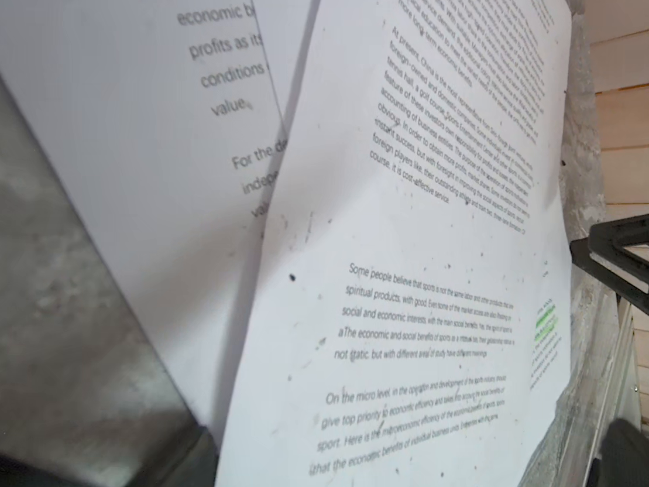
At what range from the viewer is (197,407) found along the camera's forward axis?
0.108 m

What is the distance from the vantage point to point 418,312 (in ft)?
0.530

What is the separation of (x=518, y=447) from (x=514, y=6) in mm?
256

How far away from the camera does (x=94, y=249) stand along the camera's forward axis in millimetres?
91

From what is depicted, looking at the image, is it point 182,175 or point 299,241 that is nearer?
point 182,175

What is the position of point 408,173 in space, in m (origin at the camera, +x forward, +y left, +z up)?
(0.151, -0.034, 0.026)

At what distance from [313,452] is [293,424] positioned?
14 millimetres

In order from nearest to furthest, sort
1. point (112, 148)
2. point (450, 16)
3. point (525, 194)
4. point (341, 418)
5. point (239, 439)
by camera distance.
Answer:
point (112, 148), point (239, 439), point (341, 418), point (450, 16), point (525, 194)

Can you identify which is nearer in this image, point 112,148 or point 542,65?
point 112,148

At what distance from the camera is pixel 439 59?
0.159 metres

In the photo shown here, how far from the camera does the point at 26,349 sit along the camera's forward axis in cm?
8.6

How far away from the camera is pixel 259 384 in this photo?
117 mm

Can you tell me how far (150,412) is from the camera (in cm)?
10.1

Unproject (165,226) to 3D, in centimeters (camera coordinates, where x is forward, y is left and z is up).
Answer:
(9.8, 3.4, 0.4)

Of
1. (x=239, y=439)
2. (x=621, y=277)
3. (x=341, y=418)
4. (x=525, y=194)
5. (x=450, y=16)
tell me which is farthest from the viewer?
(x=621, y=277)

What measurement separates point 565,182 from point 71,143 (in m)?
0.305

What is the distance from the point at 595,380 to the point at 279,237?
1.368ft

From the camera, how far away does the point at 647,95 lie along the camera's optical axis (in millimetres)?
339

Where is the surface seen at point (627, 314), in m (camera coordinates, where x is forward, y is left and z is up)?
(0.475, -0.420, -0.094)

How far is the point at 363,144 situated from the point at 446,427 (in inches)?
5.16

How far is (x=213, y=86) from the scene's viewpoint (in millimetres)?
102

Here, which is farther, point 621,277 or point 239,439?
point 621,277

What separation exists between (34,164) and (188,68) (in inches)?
1.38
